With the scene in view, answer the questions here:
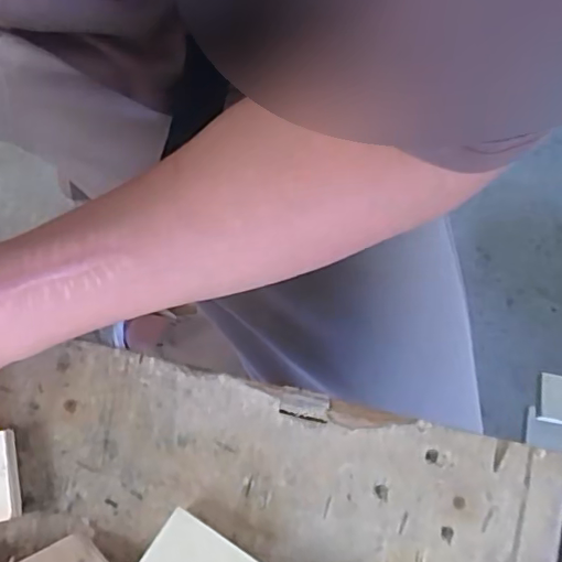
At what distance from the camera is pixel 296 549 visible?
0.942 feet

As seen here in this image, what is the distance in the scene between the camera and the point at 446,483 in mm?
298

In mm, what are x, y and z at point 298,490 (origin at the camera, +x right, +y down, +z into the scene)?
(8, 101, 292)

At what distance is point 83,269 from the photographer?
25.6 centimetres

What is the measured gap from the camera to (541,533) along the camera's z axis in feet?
0.96

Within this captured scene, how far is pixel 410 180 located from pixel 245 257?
7.5 cm

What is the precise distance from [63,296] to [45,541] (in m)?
0.12

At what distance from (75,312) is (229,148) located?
98 millimetres

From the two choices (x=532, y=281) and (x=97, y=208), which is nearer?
(x=97, y=208)

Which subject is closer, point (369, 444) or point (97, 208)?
point (97, 208)

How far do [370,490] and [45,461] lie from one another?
15.8 centimetres

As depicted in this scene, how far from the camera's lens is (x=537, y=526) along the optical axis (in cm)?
29.4

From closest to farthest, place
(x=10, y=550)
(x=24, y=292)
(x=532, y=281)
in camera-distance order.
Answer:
(x=24, y=292), (x=10, y=550), (x=532, y=281)

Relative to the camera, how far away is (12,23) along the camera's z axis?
35.4 cm

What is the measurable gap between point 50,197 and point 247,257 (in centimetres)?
82.6

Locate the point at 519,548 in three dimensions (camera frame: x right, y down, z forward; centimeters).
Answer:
(11.2, 12.6, 29.5)

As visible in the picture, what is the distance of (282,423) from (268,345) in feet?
0.48

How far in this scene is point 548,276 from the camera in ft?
3.39

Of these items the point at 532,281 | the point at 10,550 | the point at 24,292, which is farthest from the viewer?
the point at 532,281

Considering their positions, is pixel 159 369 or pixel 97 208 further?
pixel 159 369

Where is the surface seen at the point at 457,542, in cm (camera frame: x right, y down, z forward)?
(8.3, 12.4, 29.3)

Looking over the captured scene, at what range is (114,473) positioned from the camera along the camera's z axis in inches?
11.35

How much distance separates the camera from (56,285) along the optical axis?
25.5cm
